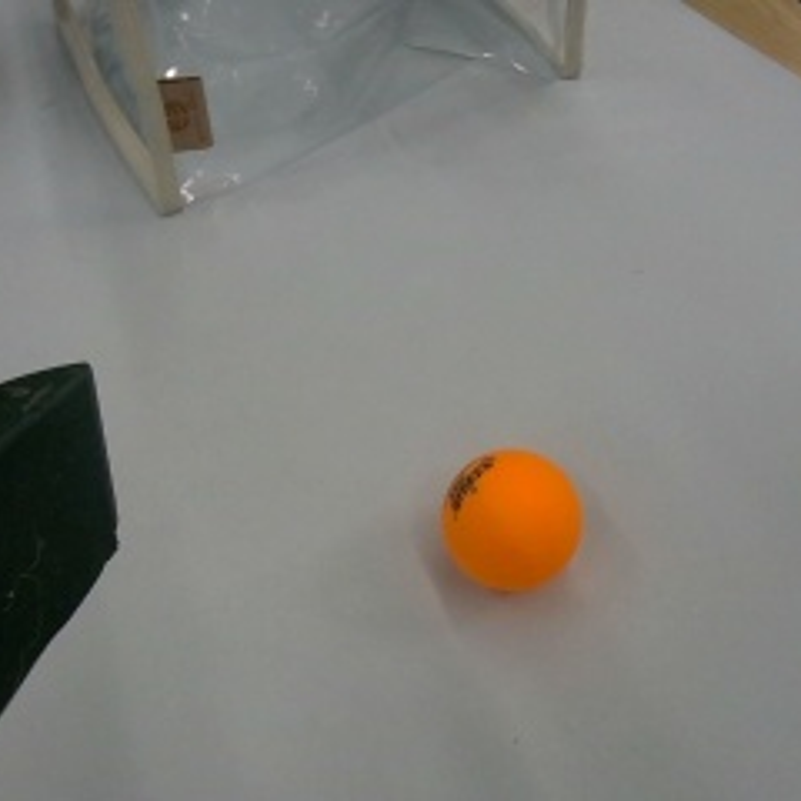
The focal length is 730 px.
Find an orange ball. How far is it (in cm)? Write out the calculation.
Location: (512, 518)
Edges: (510, 452), (510, 589)
Apparent size = 589 - 452 = 137 px
Actual size ≈ 3.8 cm
Depth = focal length * actual size / apparent size = 730 * 3.8 / 137 = 20.2 cm
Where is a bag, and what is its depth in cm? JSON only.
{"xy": [228, 81], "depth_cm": 39.1}
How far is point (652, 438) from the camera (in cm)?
24.9
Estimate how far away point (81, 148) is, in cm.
35.9
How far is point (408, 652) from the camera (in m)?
0.207
